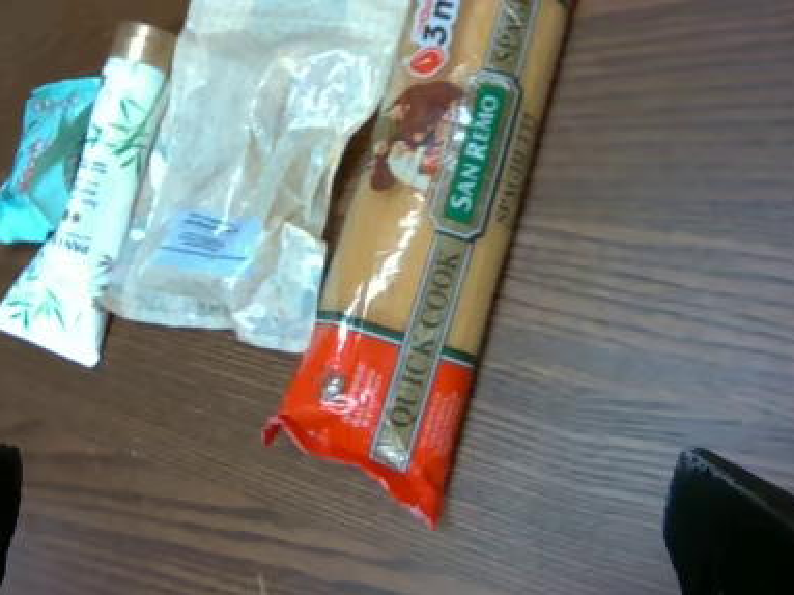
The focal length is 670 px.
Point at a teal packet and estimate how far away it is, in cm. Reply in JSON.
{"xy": [27, 202], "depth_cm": 43.3}
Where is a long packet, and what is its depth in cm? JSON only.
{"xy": [370, 415], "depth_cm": 28.6}
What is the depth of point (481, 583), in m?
0.279
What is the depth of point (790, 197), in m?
0.273
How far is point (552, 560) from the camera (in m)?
0.270
